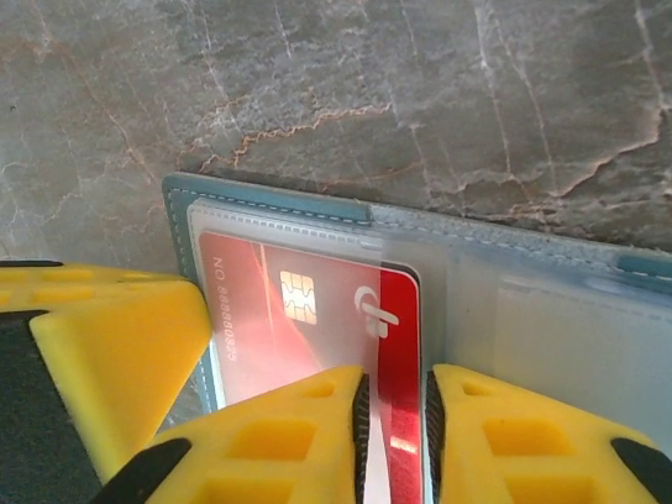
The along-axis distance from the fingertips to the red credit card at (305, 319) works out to 1.0 centimeters.
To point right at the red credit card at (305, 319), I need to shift 1.9 centimeters left and 0.8 centimeters up.
